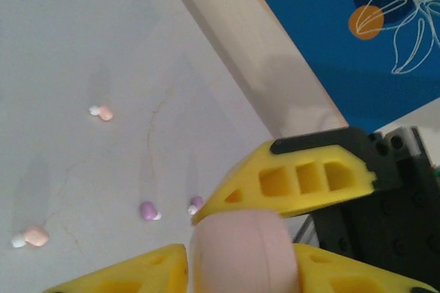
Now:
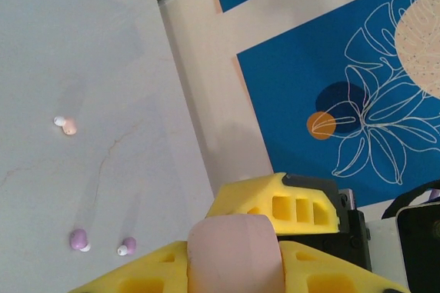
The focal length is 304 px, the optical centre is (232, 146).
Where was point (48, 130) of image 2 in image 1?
[87, 122]
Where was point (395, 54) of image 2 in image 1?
out of view
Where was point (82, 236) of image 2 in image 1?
[150, 207]
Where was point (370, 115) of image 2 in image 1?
out of view
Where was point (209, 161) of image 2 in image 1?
[257, 101]
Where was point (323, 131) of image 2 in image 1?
[370, 28]
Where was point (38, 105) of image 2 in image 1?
[70, 103]
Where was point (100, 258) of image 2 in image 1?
[174, 221]
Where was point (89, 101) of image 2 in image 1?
[116, 82]
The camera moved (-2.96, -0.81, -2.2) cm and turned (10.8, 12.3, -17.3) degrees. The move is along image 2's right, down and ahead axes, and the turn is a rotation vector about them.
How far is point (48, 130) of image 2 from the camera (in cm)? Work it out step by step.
Match in image 1: (87, 122)
Lens distortion: small
Corrected for the turn = (87, 122) rotated by (-10.8, -12.3, 17.3) degrees = (7, 121)
Disparity in x = 7 - 48 = -41 px
Pixels from centre = 7 - 232 = -225 px
Depth = (focal length · move right - pixels from centre · move ahead) / disparity = (304 · (-2.96) - (-225) · (-2.2)) / (-41) = (-899.84 - 495) / (-41) = -1394.84 / (-41) = 34.0 cm
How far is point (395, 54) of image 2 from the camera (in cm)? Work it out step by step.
Match in image 1: out of view, so can't triangulate
Estimated depth ≈ 60.9 cm
